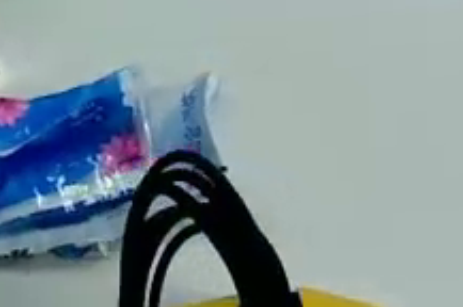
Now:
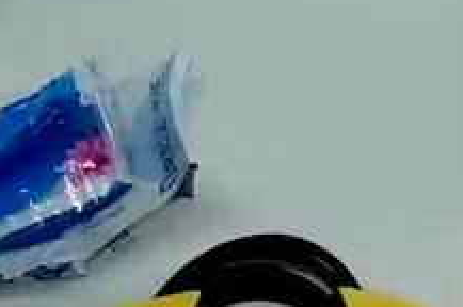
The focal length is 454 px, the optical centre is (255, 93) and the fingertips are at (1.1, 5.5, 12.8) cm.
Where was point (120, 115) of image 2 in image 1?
[151, 119]
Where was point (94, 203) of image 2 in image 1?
[124, 194]
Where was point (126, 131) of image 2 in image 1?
[156, 133]
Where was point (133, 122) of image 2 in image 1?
[163, 126]
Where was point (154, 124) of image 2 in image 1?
[185, 131]
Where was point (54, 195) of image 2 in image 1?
[85, 182]
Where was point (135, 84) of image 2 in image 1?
[167, 93]
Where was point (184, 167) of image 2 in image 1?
[217, 168]
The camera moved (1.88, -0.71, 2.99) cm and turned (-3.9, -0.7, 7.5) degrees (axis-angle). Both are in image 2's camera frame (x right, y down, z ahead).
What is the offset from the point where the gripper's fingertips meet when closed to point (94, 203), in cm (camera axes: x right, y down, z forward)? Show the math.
In image 1: (124, 194)
Lens distortion: too large to triangulate
Estimated depth ≈ 20.8 cm
Right of the camera ≈ -7.9 cm
Down from the camera ≈ 5.4 cm
From the fingertips = (right, down, depth) - fingertips = (-7.9, 5.4, 20.8) - (1.1, 5.5, 12.8) = (-9.0, -0.1, 8.0) cm
Would the fingertips close on that exact spot? no
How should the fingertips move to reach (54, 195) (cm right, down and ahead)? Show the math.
In image 1: (85, 182)
Lens distortion: too large to triangulate
Estimated depth ≈ 21.4 cm
Right of the camera ≈ -10.4 cm
Down from the camera ≈ 5.3 cm
From the fingertips = (right, down, depth) - fingertips = (-10.4, 5.3, 21.4) - (1.1, 5.5, 12.8) = (-11.5, -0.2, 8.6) cm
Would the fingertips close on that exact spot? no
